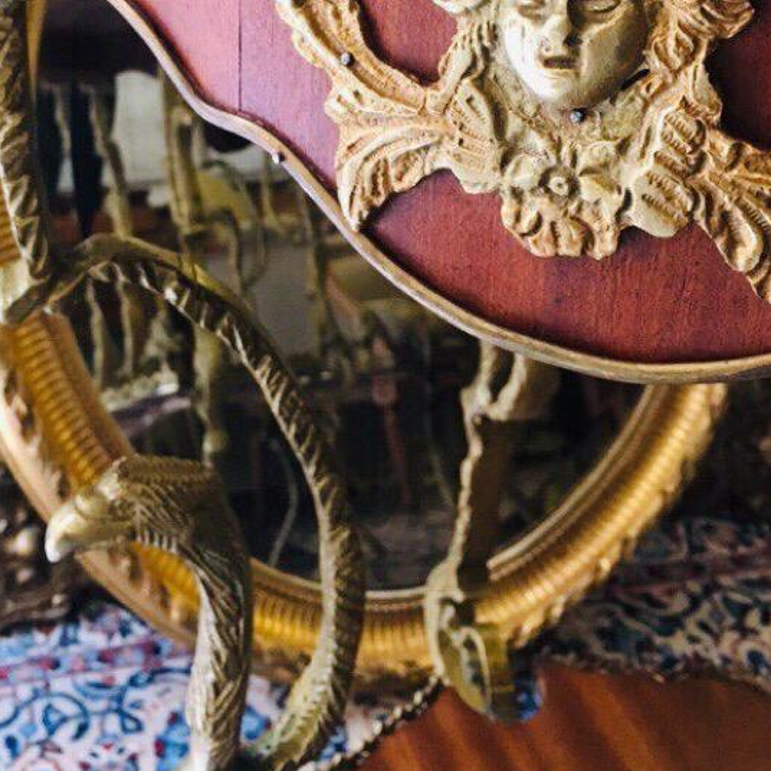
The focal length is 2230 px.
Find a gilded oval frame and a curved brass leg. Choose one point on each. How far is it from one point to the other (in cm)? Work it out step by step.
Gilded oval frame: pixel (85, 436), depth ≈ 144.5 cm
Curved brass leg: pixel (478, 528), depth ≈ 138.1 cm
Difference in the image plane ≈ 25.5 cm
Depth difference = 144.5 − 138.1 = 6.4 cm
Total distance = √(difference in the image plane² + depth difference²) = √(25.5² + 6.4²) = 26.3 cm
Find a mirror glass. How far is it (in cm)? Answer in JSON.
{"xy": [294, 297], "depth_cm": 153.2}
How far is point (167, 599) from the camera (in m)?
1.453
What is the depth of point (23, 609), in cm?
151.9
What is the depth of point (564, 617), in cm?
155.1
